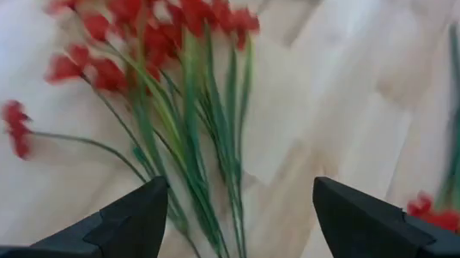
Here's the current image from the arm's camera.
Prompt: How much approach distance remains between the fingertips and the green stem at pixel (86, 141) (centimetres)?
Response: 9.0 cm.

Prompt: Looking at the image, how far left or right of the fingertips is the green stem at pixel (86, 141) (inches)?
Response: 4.1 in left.

